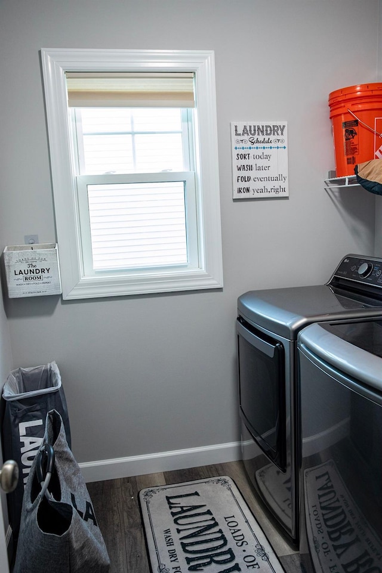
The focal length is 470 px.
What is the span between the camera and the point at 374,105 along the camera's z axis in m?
2.12

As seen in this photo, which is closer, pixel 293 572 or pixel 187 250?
pixel 293 572

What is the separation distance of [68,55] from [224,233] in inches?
42.6

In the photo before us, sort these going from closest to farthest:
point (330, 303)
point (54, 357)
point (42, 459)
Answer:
1. point (42, 459)
2. point (330, 303)
3. point (54, 357)

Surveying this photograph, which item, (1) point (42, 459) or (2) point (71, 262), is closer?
(1) point (42, 459)

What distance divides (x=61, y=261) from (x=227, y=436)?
49.7 inches

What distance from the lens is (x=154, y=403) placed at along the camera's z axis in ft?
7.89

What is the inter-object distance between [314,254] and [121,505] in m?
1.56

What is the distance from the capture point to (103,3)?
211 centimetres

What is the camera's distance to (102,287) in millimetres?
2268

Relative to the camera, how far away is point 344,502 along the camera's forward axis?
135 centimetres

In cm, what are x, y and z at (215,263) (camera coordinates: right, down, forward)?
(12, -11, 236)

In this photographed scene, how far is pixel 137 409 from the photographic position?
2.39m

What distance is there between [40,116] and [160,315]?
3.55 ft

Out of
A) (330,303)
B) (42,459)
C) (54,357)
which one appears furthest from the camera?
(54,357)

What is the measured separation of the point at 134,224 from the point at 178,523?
4.58ft

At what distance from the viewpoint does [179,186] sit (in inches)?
93.4

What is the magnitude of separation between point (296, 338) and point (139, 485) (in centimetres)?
121

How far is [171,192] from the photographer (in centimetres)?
237

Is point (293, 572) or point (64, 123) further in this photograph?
point (64, 123)

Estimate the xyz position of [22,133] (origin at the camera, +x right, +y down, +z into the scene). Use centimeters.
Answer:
(-76, -69, 211)

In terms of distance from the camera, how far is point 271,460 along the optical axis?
192cm

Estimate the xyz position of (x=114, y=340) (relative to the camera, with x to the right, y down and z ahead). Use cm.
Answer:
(-38, 27, 233)
